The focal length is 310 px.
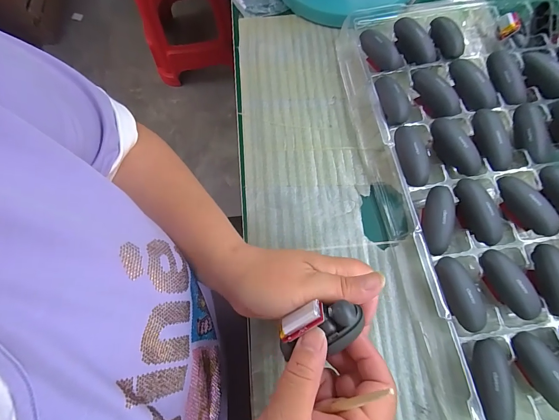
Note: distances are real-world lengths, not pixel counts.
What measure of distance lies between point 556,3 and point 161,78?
1224 millimetres

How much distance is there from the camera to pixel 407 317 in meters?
0.304

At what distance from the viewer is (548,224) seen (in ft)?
0.966

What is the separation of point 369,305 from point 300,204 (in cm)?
13.3

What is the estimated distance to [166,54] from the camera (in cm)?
113.0

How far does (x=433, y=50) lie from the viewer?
0.357 meters

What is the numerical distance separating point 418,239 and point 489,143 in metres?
0.130

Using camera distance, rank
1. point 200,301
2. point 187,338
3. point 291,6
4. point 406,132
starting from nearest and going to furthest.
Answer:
point 187,338 → point 200,301 → point 406,132 → point 291,6

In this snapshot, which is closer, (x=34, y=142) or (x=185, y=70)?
(x=34, y=142)

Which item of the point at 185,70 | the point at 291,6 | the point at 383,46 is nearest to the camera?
the point at 383,46

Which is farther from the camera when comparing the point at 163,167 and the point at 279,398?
the point at 163,167

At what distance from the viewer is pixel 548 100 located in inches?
13.31

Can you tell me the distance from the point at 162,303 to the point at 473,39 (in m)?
0.477

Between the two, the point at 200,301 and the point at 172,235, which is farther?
the point at 200,301

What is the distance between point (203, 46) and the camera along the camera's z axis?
110.9cm

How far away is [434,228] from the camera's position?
0.965 ft

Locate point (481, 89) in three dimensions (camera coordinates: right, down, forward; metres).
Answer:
(0.217, -0.129, 0.334)

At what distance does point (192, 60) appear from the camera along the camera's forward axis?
3.773ft

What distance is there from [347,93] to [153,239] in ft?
0.937

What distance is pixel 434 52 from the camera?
1.173ft

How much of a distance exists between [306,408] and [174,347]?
0.335 ft

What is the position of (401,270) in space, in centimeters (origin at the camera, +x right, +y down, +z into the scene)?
(12.3, 6.1, 31.7)

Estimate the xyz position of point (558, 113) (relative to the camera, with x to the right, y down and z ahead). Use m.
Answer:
(0.294, -0.102, 0.328)
